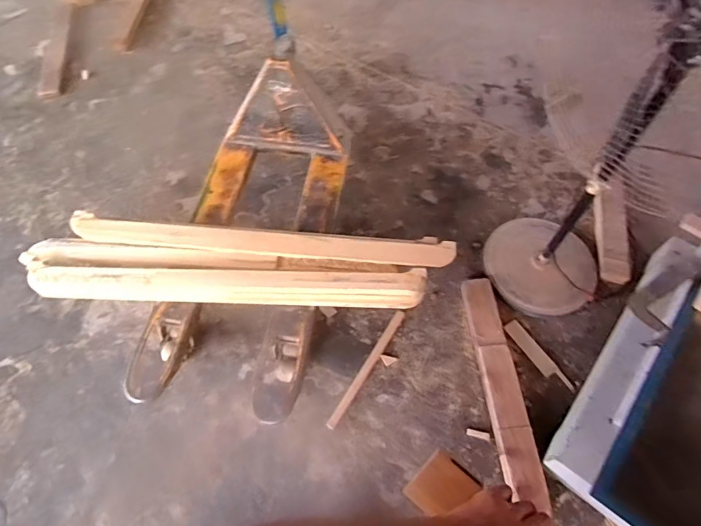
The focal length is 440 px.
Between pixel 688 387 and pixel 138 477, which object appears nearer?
pixel 688 387

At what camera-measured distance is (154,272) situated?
1.520m

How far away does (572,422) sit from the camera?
1388 millimetres

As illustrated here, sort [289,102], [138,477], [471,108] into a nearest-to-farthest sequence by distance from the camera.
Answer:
[138,477], [289,102], [471,108]

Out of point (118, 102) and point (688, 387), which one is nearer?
point (688, 387)

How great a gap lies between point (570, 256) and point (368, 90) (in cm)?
130.2

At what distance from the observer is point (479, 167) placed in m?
2.089

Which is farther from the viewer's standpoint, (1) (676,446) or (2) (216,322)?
(2) (216,322)

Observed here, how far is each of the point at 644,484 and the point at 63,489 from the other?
1668 millimetres

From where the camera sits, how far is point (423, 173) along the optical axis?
1.981 metres

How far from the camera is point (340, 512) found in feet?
4.412

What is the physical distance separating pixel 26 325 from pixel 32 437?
0.436 metres

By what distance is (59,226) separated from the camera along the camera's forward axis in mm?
1890

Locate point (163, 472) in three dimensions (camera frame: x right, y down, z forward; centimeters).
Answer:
(-63.5, 71.1, 148.9)

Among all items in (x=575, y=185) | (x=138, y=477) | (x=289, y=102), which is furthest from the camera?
(x=575, y=185)

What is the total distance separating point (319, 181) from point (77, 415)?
4.000 feet

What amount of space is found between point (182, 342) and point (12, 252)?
95.0 centimetres

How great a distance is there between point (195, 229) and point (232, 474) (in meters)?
0.853

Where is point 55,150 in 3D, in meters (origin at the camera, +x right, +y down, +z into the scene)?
(-1.465, -0.557, 2.178)

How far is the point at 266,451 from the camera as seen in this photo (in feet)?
4.916

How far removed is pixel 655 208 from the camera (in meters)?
1.853

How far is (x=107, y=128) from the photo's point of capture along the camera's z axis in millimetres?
2271

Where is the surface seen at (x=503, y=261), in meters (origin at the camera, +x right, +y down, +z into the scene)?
(0.605, -0.007, 1.739)
